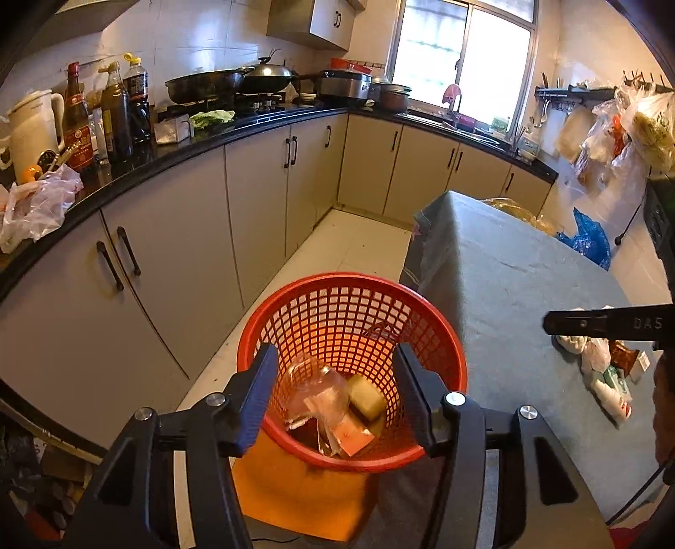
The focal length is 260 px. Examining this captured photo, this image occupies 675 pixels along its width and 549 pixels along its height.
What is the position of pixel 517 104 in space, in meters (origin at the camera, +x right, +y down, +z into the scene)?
(1.479, -1.431, 1.349)

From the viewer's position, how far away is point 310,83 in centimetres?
144.7

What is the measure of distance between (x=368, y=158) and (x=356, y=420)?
1632 mm

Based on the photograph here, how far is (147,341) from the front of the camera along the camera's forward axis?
543mm

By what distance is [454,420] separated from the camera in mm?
64

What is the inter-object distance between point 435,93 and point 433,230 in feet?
6.17

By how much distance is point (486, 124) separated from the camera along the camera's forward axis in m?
1.57

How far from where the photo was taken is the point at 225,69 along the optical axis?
581mm

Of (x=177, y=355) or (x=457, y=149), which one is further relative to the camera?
(x=457, y=149)

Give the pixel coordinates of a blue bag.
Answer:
(591,241)

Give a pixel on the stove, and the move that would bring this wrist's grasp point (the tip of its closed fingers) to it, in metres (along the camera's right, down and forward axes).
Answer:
(261, 104), offset (-0.300, -0.750, 0.716)

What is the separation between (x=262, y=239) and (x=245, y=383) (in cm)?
100.8

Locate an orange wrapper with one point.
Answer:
(355,439)

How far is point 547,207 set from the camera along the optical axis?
1230 mm

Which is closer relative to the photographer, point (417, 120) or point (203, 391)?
point (203, 391)

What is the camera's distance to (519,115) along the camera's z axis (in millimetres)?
1378

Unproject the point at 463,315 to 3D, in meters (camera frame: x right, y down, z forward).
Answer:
(0.147, 0.040, 0.270)

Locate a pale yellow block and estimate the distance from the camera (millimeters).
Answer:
(367, 397), 300 millimeters

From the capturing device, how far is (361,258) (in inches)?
59.51

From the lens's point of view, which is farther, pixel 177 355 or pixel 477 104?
pixel 477 104

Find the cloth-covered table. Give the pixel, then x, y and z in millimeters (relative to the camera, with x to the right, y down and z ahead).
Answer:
(506,275), at (273, -9, 349)

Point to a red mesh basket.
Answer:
(355, 281)

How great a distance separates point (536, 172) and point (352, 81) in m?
1.31
